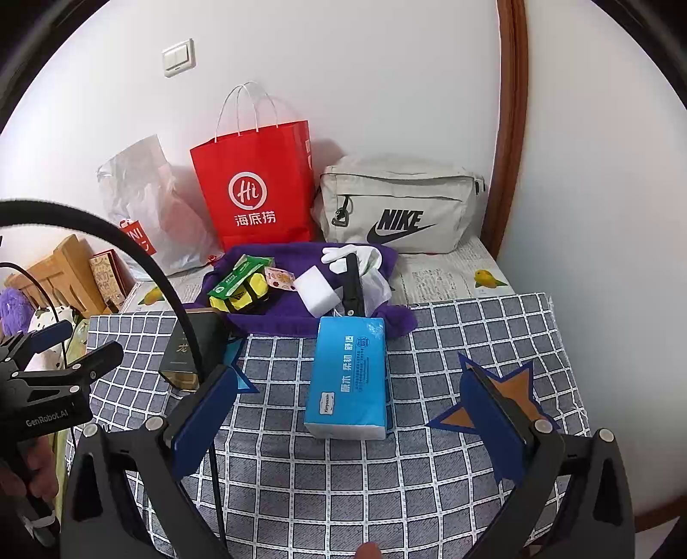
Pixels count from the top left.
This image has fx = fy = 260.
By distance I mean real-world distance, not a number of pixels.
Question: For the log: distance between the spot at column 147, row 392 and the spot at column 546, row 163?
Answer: The distance is about 91.0 cm.

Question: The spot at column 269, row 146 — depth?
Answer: Roughly 41.9 cm.

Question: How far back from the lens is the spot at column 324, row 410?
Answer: Depth: 26.1 cm.

